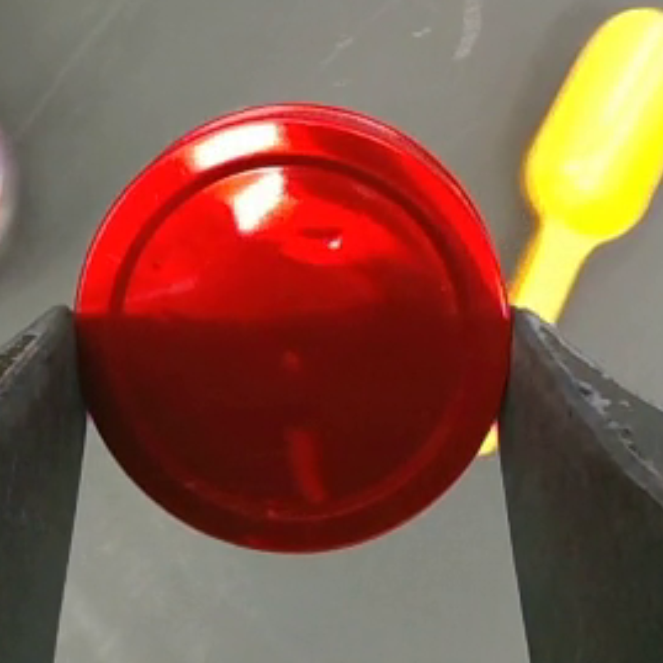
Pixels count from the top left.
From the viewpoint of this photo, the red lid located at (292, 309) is 0.135m away.
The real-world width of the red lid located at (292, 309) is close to 0.062m.
